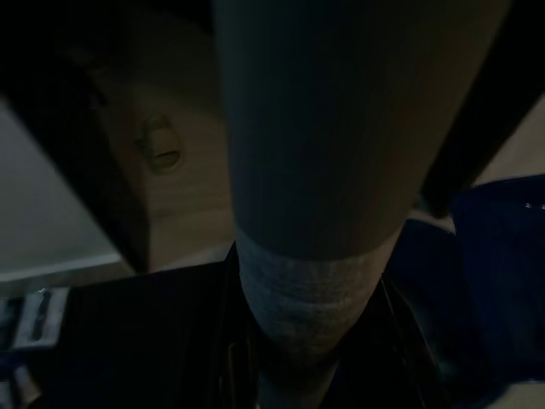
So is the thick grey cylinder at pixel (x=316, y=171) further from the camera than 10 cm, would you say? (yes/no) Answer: No
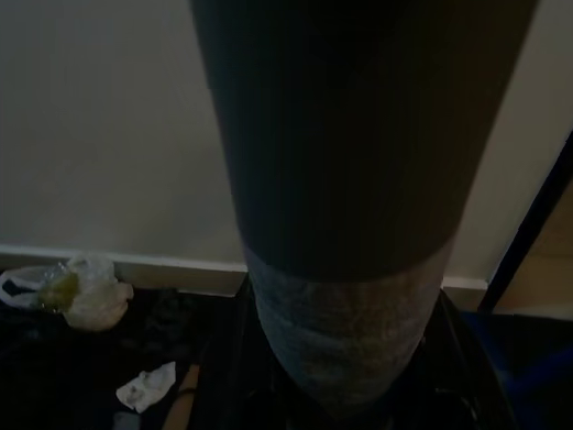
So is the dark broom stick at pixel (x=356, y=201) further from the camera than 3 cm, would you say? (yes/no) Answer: Yes
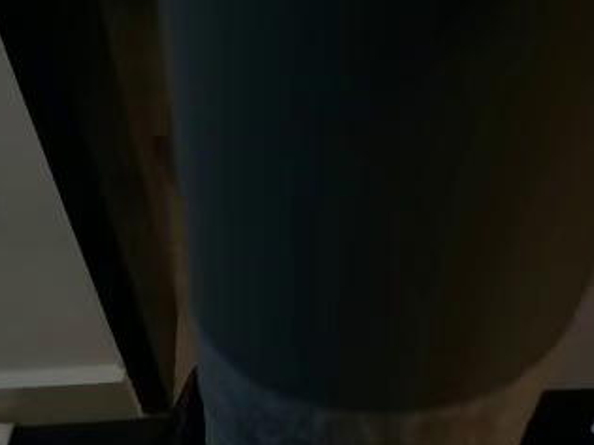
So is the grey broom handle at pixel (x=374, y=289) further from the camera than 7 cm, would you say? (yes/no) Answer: No
